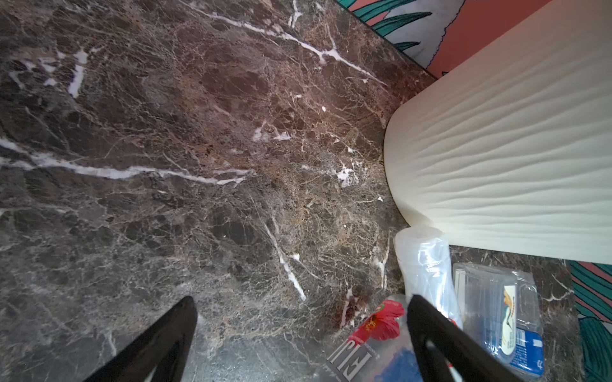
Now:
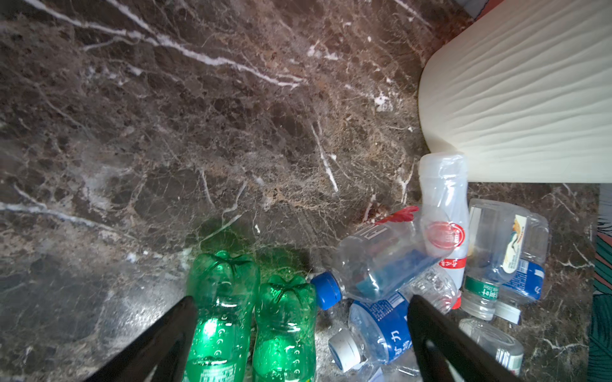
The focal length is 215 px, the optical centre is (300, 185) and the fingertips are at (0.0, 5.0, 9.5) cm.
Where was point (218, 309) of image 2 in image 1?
out of view
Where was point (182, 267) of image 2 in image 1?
out of view
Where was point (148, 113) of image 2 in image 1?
[13, 271]
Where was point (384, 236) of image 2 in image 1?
[369, 370]
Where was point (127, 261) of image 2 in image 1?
out of view
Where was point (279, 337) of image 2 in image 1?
out of view
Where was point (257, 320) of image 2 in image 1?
out of view
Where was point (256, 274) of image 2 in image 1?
out of view
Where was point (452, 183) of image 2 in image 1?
[435, 270]
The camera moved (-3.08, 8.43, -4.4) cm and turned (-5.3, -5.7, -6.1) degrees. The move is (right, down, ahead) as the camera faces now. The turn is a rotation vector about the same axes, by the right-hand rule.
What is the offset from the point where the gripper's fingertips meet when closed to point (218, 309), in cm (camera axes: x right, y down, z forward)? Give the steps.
Match in image 1: out of view, so can't triangulate
Estimated depth ≈ 16.4 cm
Right of the camera ≈ -6.3 cm
Down from the camera ≈ 8.9 cm
From the fingertips = (right, down, depth) - fingertips = (-6.3, 8.9, 16.4) - (0.0, 5.0, 9.5) = (-6.3, 3.9, 6.9) cm
Between the fingers? no
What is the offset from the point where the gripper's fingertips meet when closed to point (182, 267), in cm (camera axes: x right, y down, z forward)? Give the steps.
Match in image 1: out of view, so can't triangulate
Estimated depth ≈ 20.8 cm
Right of the camera ≈ -11.4 cm
Down from the camera ≈ 7.5 cm
From the fingertips = (right, down, depth) - fingertips = (-11.4, 7.5, 20.8) - (0.0, 5.0, 9.5) = (-11.4, 2.5, 11.3) cm
Between the fingers? no
